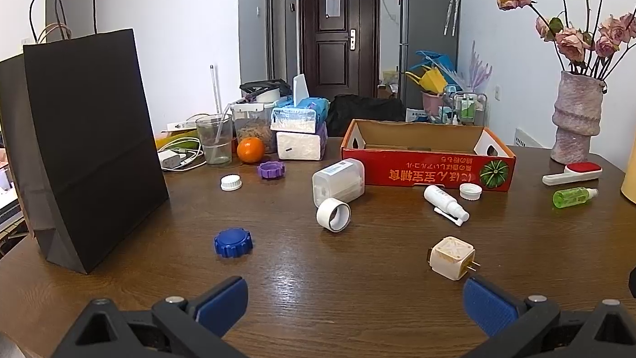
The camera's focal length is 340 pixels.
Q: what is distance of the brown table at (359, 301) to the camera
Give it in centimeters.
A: Estimated at 37.4 cm.
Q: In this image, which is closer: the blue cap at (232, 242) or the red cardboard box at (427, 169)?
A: It looks like the blue cap is nearer.
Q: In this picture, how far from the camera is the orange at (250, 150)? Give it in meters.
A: The orange at (250, 150) sits about 0.737 m away.
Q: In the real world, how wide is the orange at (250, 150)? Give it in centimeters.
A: I'd say 6.7 cm.
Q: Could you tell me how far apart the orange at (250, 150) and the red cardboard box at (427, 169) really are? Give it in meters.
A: ~0.390 m
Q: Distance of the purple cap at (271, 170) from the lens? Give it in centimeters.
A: I'd estimate 66.5 cm.
